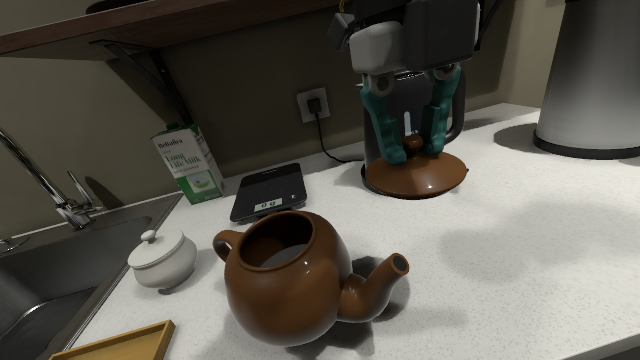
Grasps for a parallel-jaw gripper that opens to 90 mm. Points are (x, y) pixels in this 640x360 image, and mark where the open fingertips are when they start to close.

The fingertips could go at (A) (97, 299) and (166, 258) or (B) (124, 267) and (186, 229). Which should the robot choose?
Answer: B

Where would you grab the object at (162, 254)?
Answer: [[125, 269], [188, 233]]

